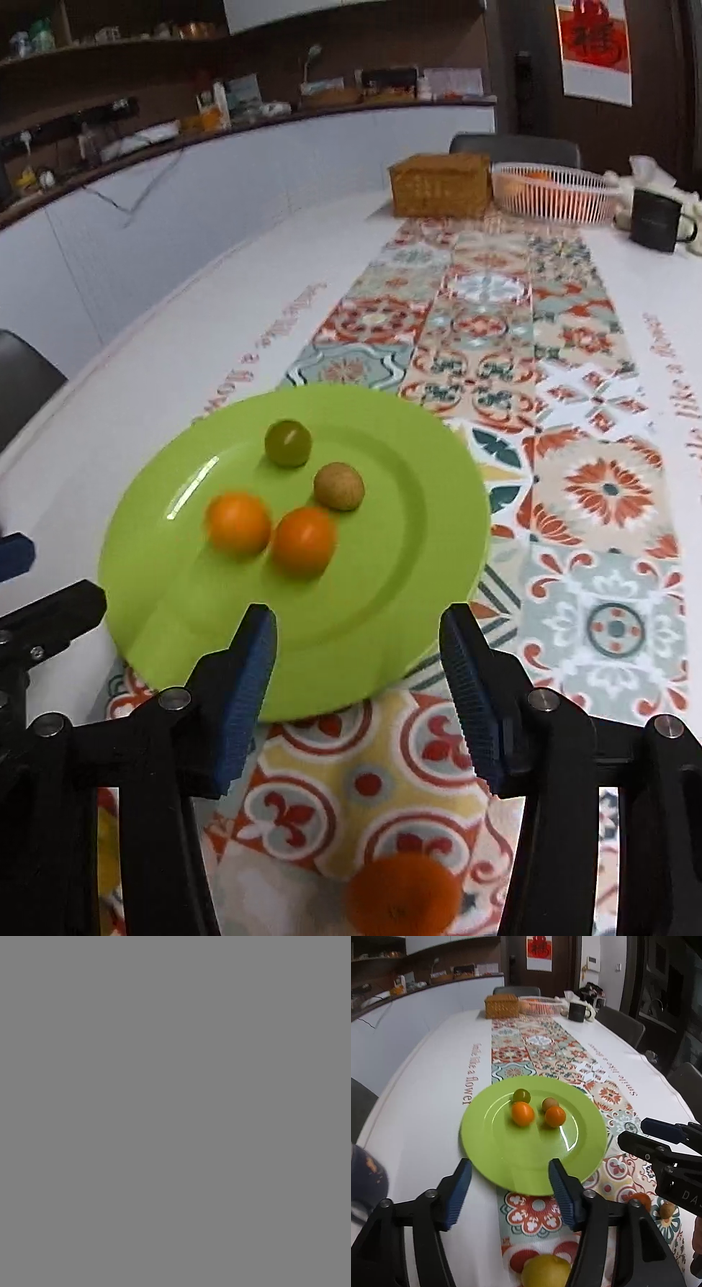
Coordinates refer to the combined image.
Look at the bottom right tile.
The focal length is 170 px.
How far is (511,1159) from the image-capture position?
0.209m

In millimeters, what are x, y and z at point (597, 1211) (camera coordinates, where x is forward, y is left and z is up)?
(62, -34, -46)

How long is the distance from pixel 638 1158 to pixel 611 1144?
5.7 centimetres

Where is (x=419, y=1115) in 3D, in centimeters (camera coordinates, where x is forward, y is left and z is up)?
(26.1, 19.5, -0.5)

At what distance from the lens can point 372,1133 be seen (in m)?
0.221

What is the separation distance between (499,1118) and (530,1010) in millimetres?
701

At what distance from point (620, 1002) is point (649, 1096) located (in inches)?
66.32

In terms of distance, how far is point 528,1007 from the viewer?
0.717 metres

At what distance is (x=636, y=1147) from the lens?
0.384ft

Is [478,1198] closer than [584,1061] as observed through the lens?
Yes

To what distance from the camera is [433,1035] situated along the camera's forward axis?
555 millimetres

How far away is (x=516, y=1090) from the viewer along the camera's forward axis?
271mm

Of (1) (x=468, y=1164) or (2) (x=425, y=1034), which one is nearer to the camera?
(1) (x=468, y=1164)

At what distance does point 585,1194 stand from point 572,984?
2429 millimetres

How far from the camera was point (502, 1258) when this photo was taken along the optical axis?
0.127m

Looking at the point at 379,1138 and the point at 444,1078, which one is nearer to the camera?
the point at 379,1138

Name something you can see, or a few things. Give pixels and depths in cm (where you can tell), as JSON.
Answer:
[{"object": "plate", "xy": [484, 1152], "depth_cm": 20.6}, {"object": "lemon", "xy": [545, 1271]}]

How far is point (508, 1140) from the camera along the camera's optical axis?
232mm
